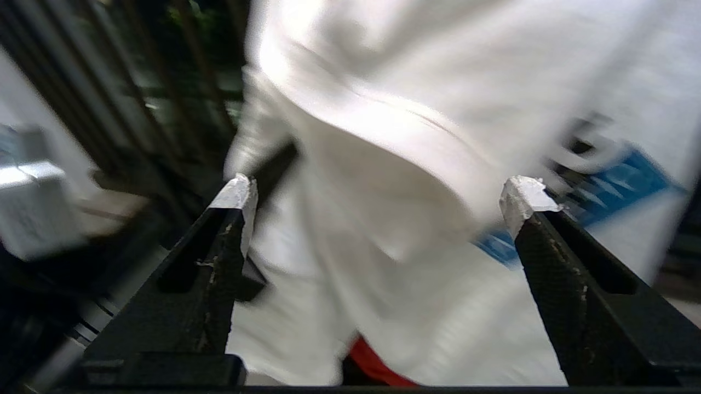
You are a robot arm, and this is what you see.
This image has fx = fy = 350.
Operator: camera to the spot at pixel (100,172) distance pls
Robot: I'd say 1.35 metres.
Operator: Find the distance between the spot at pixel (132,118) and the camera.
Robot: Approximately 1.11 metres.
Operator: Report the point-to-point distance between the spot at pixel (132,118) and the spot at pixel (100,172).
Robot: Roughly 0.40 metres in a straight line.
